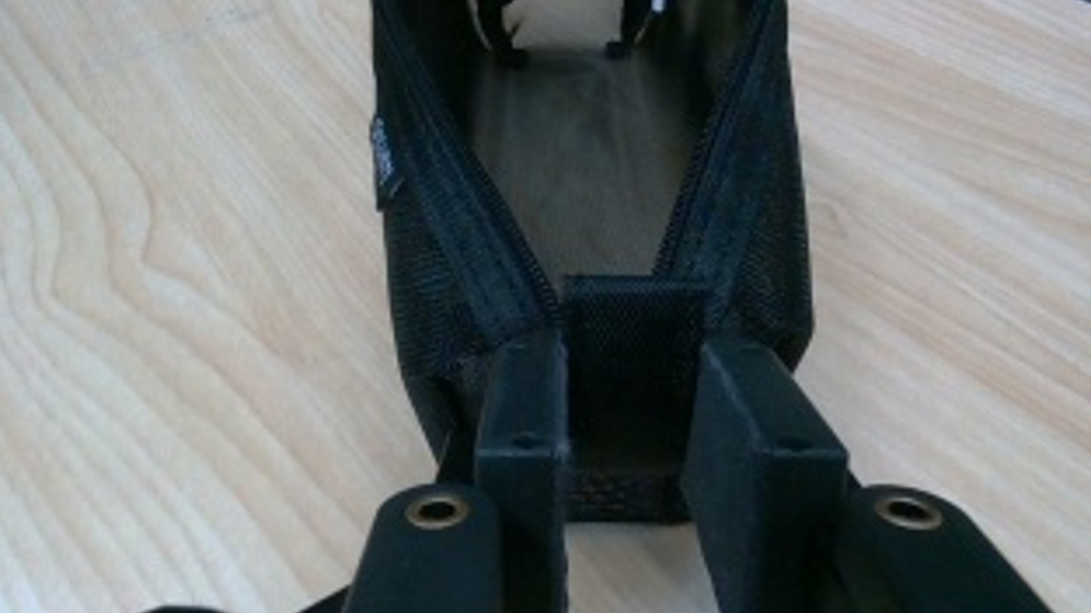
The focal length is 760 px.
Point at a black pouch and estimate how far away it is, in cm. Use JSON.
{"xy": [583, 134], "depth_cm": 24.0}
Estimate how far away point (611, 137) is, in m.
0.239
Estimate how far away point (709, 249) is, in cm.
10.6
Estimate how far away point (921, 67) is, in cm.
27.9
